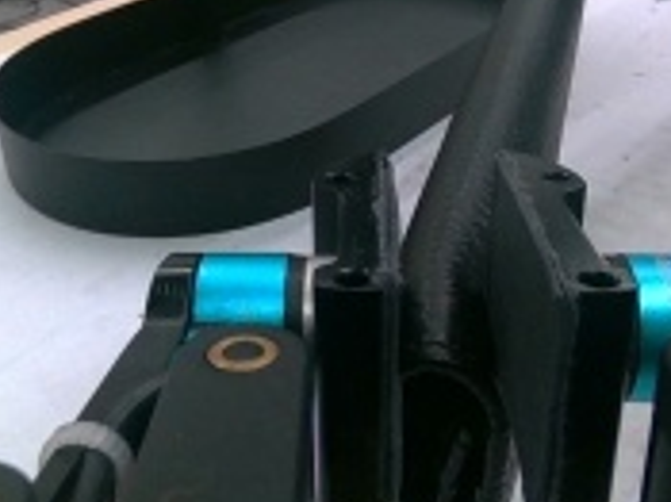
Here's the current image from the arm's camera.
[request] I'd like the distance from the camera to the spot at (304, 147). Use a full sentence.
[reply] Looking through the camera, the spot at (304, 147) is about 285 mm away.
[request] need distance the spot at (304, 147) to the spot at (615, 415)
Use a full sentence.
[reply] Measured point to point, the spot at (304, 147) and the spot at (615, 415) are 213 mm apart.
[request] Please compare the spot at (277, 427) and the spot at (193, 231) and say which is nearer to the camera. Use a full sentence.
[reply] Between the spot at (277, 427) and the spot at (193, 231), the one that comes first in depth is the spot at (277, 427).
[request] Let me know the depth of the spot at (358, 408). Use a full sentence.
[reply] The camera sees the spot at (358, 408) at a depth of 84 mm.
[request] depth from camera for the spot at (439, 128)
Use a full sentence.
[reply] The spot at (439, 128) is at a depth of 341 mm.
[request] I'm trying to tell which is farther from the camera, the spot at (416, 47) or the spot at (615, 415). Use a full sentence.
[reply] Of the spot at (416, 47) and the spot at (615, 415), the camera is farther from the spot at (416, 47).
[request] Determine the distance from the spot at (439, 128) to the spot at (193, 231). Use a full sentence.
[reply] The estimated distance from the spot at (193, 231) to the spot at (439, 128) is 115 mm.
